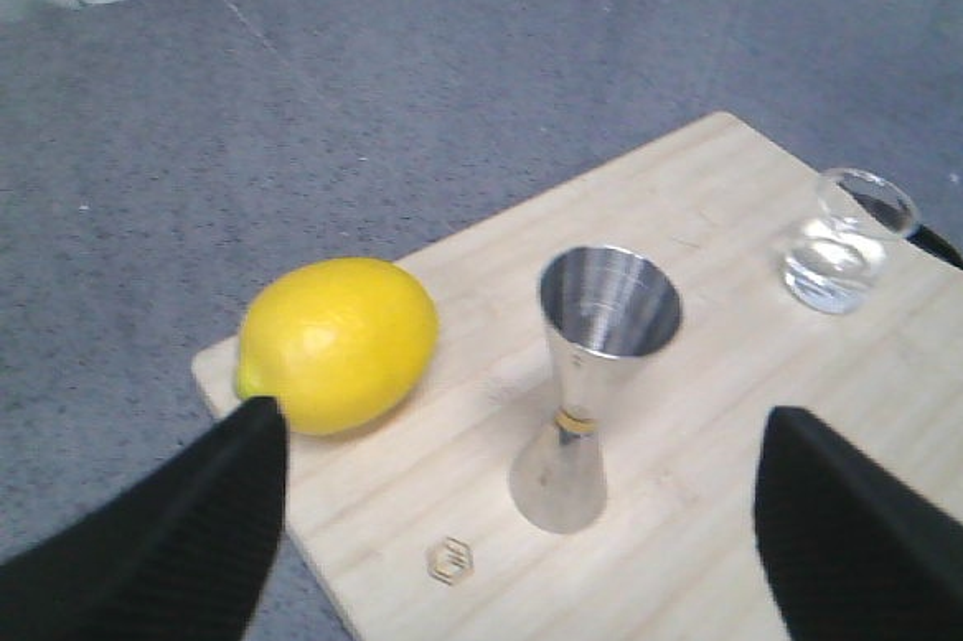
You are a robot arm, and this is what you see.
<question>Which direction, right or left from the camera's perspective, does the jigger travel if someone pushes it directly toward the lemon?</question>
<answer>left</answer>
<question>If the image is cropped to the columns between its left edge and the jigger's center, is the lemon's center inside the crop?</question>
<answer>yes</answer>
